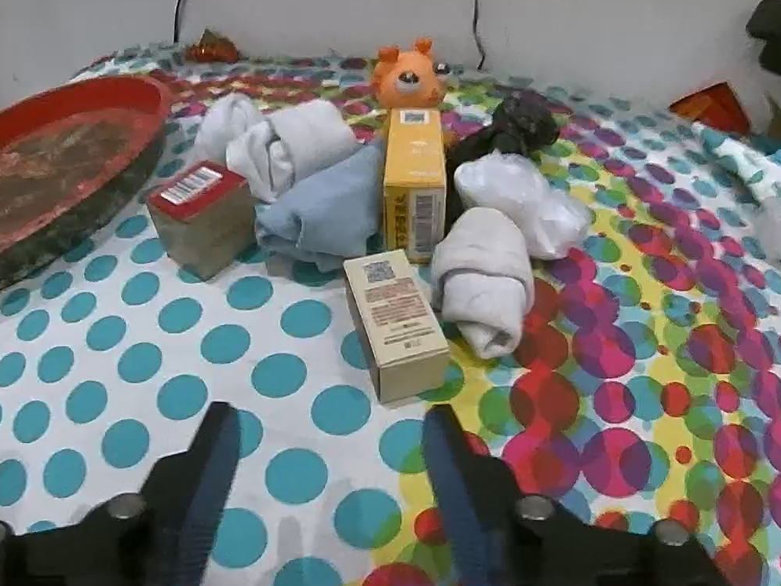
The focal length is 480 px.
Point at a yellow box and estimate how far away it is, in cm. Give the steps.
Pixel: (414, 140)
Edges: (384, 184), (445, 187)
Apparent size = sqrt((445 - 384)**2 + (187 - 184)**2) = 61 px
Actual size ~ 2.9 cm
Distance from the camera = focal length * actual size / apparent size = 480 * 2.9 / 61 = 22.8 cm
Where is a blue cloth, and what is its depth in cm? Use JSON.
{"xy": [322, 221], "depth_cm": 23.9}
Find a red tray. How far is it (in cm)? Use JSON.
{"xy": [38, 175], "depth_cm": 38.7}
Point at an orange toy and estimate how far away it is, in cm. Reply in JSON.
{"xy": [405, 76], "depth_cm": 29.2}
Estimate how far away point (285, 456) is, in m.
0.185
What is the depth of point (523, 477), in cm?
16.6
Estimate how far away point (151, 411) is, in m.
0.205
